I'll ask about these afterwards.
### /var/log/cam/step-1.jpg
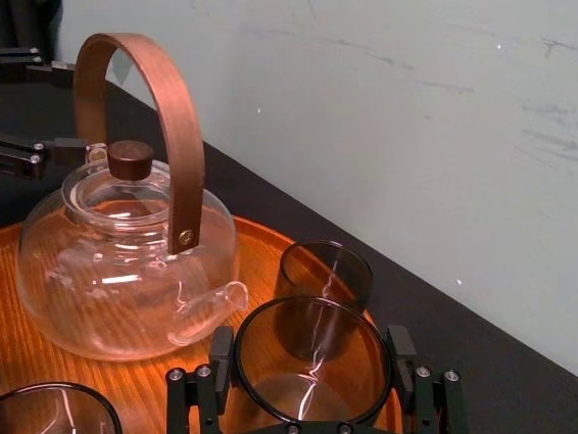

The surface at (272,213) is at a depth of 44.9 centimeters.
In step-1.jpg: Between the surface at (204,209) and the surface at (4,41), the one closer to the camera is the surface at (204,209).
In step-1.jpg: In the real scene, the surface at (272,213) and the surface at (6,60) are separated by 26.6 centimeters, point to point.
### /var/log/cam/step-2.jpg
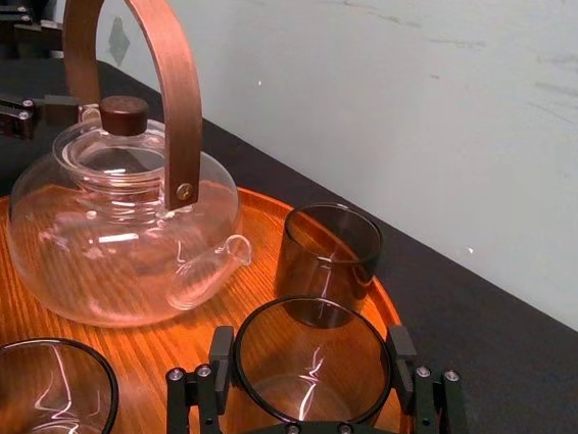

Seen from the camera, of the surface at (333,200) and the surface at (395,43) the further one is the surface at (333,200).
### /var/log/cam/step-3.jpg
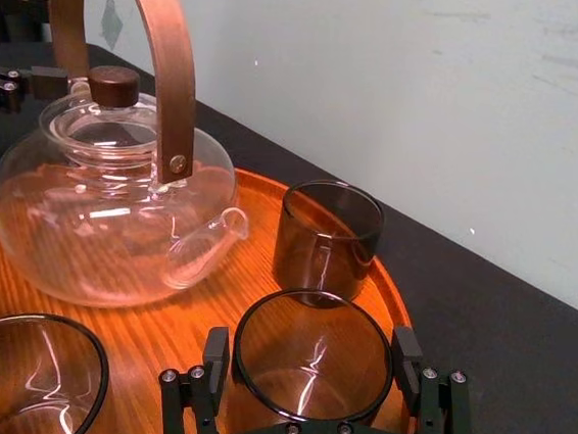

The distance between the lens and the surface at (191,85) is 18.5 centimeters.
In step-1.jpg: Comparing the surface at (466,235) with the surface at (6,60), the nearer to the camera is the surface at (6,60).
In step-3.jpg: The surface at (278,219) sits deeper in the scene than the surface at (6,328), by 18.6 centimeters.
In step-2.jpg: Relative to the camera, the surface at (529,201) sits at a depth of 31.4 centimeters.
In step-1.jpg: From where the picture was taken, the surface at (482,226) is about 34.4 centimeters away.
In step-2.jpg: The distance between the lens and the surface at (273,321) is 18.8 centimeters.
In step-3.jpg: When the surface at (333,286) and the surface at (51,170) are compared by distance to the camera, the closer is the surface at (51,170).
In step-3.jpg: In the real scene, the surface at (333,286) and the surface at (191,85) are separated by 14.7 centimeters, point to point.
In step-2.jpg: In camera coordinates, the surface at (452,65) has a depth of 32.4 centimeters.
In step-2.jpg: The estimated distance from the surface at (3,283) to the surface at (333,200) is 29.6 centimeters.
